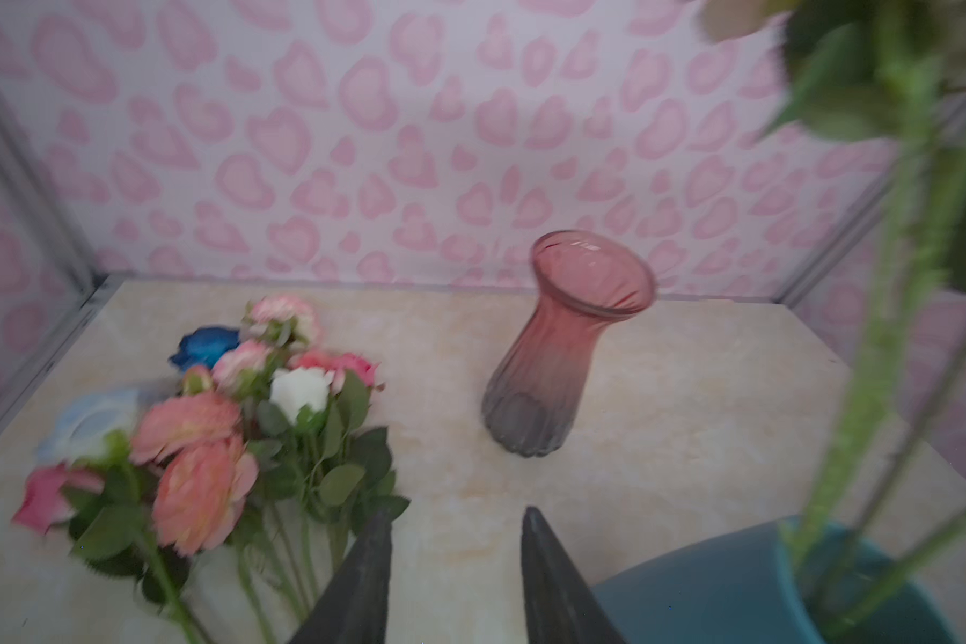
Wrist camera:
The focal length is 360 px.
Input: If the items were numbered upward starting from the bottom of the picture, which of the blue vase or the white rose at pixel (301, 387) gets the smaller number?
Output: The blue vase
Input: Suppose the blue vase is rotated so it points at the pink rose at pixel (207, 479). Does it then point right or left in the camera's view?
Output: Left
Input: Which way should a virtual pan shift the view, left or right, so that the pink rose at pixel (207, 479) drifts toward the edge?
Output: Right
Input: After swapping the positions of the blue vase and the white rose at pixel (301, 387) in an editor, which side of the white rose at pixel (301, 387) is the blue vase on, right or left?
Output: Left
Input: Rejecting the object shown lower in the frame, which of the blue vase or the white rose at pixel (301, 387) would be chosen?
Output: The white rose
Input: Suppose the white rose at pixel (301, 387) gets bumped leftward in the photo. Does that move it toward the centre?
Output: No
